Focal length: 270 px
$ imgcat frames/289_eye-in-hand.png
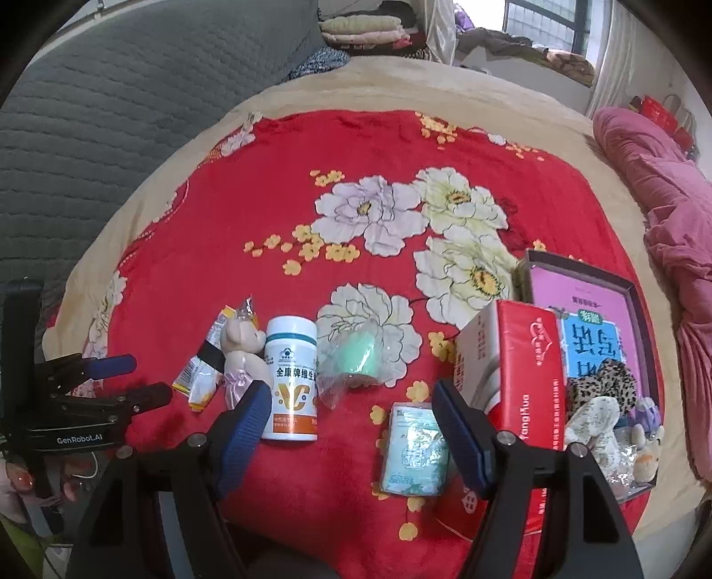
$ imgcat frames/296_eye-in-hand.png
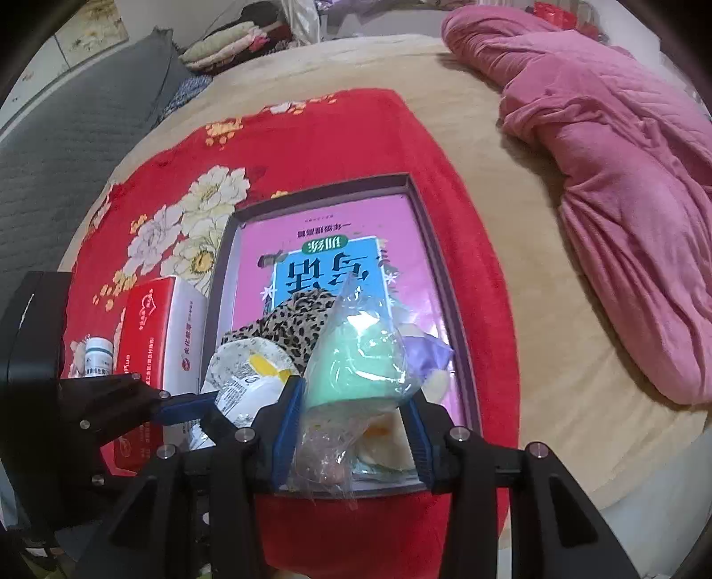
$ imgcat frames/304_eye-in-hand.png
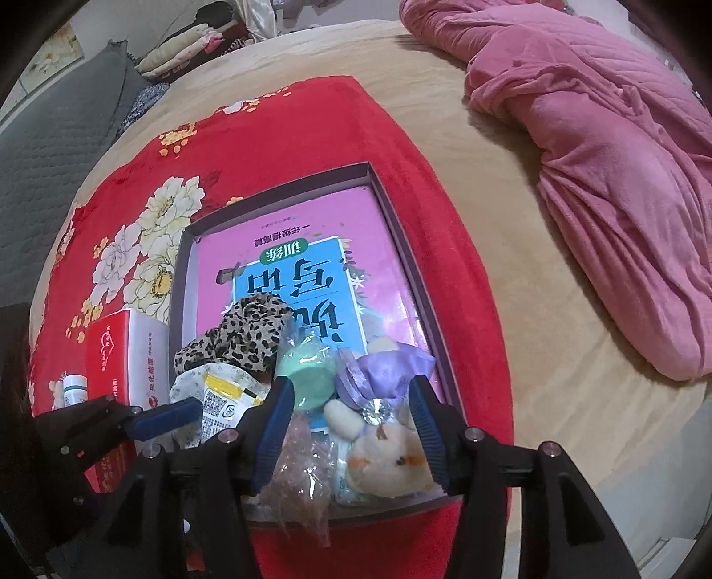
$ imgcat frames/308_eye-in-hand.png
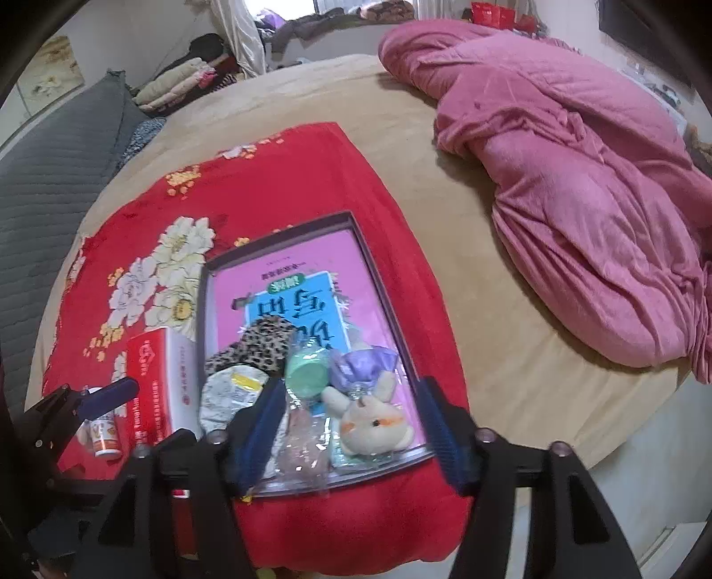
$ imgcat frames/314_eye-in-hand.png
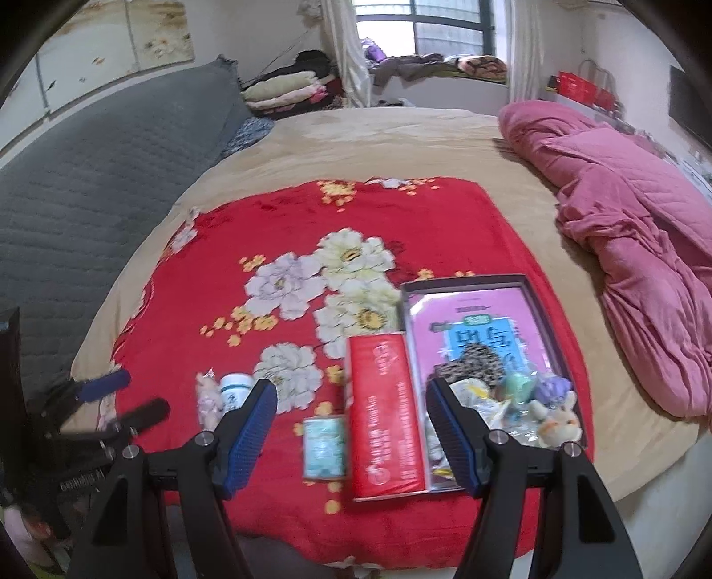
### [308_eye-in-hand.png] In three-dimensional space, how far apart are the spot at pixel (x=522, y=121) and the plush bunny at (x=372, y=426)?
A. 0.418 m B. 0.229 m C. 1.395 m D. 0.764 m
A

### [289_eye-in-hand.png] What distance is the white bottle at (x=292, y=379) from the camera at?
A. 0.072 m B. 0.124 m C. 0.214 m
C

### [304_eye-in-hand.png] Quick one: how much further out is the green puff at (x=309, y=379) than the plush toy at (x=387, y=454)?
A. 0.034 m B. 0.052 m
A

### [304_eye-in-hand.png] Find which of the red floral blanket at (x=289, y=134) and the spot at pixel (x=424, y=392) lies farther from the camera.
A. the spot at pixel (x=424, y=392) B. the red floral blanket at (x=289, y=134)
B

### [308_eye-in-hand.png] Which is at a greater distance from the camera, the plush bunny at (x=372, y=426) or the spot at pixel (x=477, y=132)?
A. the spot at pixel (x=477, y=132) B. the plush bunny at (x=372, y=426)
A

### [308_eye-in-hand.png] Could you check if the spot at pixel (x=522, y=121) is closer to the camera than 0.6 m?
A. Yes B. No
A

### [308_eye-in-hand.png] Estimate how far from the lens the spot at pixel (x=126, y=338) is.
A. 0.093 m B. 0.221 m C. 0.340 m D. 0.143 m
C

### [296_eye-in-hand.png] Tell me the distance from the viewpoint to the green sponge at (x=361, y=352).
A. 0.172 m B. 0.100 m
B

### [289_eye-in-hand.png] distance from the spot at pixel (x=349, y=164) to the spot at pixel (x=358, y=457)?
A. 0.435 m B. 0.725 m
A

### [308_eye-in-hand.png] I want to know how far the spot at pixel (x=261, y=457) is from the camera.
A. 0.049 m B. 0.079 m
B

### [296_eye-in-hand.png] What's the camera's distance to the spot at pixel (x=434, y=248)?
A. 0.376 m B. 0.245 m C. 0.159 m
B

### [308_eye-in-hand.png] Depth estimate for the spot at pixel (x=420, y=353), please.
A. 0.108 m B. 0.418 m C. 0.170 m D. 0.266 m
D

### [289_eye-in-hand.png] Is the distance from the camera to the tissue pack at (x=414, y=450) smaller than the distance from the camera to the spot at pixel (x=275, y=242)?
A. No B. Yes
B

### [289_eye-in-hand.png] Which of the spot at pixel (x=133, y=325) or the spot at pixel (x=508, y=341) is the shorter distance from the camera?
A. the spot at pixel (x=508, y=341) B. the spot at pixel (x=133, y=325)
A

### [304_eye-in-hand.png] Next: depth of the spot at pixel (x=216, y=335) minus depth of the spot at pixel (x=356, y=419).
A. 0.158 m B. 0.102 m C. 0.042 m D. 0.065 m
C

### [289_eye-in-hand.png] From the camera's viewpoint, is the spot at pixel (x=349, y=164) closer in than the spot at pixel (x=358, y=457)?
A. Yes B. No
B

